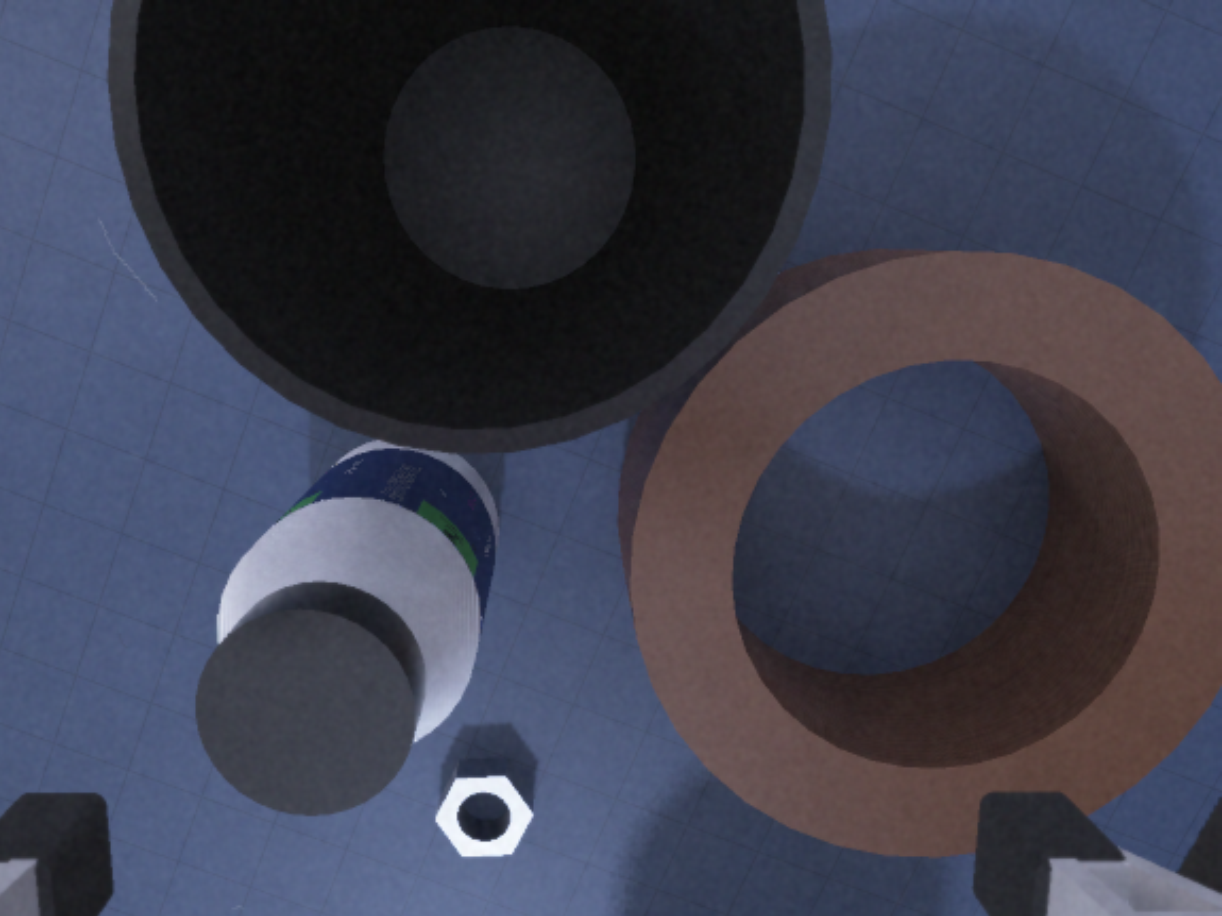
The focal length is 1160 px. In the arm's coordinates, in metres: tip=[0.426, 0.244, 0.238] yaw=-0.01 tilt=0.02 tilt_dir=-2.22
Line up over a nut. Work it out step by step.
Nut: at (477, 829)
Going straight down, the gripper lands at: (552, 516)
Offset right in the picture ≈ -0.017 m
Offset up in the picture ≈ -0.073 m
Picture right, in the arm's axes = (cos(yaw), sin(yaw)) = (cos(-0.01), sin(-0.01)) = (1.000, -0.010)
Picture up, in the arm's axes = (-sin(yaw), cos(yaw)) = (0.010, 1.000)
Move = offset right * picture right + offset up * picture up = -0.017 * (1.000, -0.010) + (-0.073) * (0.010, 1.000) = (-0.018, -0.073) m
New position = tip + move = (0.426, 0.244) + (-0.018, -0.073) = (0.408, 0.171) m
Length of the move = sqrt((-0.018)^2 + (-0.073)^2) = 0.075 m
Lined up to begin with (within 0.02 m)? 0.075 >= 0.02, so no
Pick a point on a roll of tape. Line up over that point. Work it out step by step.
Roll of tape: at (1076, 621)
Going straight down, the gripper lands at: (552, 516)
Offset right in the picture ≈ 0.104 m
Offset up in the picture ≈ -0.015 m
Picture right, in the arm's axes = (cos(yaw), sin(yaw)) = (cos(-0.01), sin(-0.01)) = (1.000, -0.010)
Picture up, in the arm's axes = (-sin(yaw), cos(yaw)) = (0.010, 1.000)
Move = offset right * picture right + offset up * picture up = 0.104 * (1.000, -0.010) + (-0.015) * (0.010, 1.000) = (0.104, -0.016) m
New position = tip + move = (0.426, 0.244) + (0.104, -0.016) = (0.530, 0.228) m
Length of the move = sqrt(0.104^2 + (-0.016)^2) = 0.105 m
Lined up to begin with (within 0.02 m)? 0.105 >= 0.02, so no
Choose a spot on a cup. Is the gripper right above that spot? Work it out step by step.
Cup: at (470, 196)
Going straight down, the gripper lands at: (552, 516)
Offset right in the picture ≈ -0.017 m
Offset up in the picture ≈ 0.068 m
Picture right, in the arm's axes = (cos(yaw), sin(yaw)) = (cos(-0.01), sin(-0.01)) = (1.000, -0.010)
Picture up, in the arm's axes = (-sin(yaw), cos(yaw)) = (0.010, 1.000)
Move = offset right * picture right + offset up * picture up = -0.017 * (1.000, -0.010) + 0.068 * (0.010, 1.000) = (-0.016, 0.068) m
New position = tip + move = (0.426, 0.244) + (-0.016, 0.068) = (0.410, 0.312) m
Length of the move = sqrt((-0.016)^2 + 0.068^2) = 0.070 m
Lined up (within 0.02 m)? 0.070 >= 0.02, so no
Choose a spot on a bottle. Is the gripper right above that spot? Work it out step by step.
Bottle: at (349, 630)
Going straight down, the gripper lands at: (552, 516)
Offset right in the picture ≈ -0.026 m
Offset up in the picture ≈ 0.009 m (measured in the arm's xy plane; from this camera angle, the point appears below the landing spot)
Picture right, in the arm's axes = (cos(yaw), sin(yaw)) = (cos(-0.01), sin(-0.01)) = (1.000, -0.010)
Picture up, in the arm's axes = (-sin(yaw), cos(yaw)) = (0.010, 1.000)
Move = offset right * picture right + offset up * picture up = -0.026 * (1.000, -0.010) + 0.009 * (0.010, 1.000) = (-0.026, 0.009) m
New position = tip + move = (0.426, 0.244) + (-0.026, 0.009) = (0.400, 0.253) m
Length of the move = sqrt((-0.026)^2 + 0.009^2) = 0.028 m
Lined up (within 0.02 m)? 0.028 >= 0.02, so no
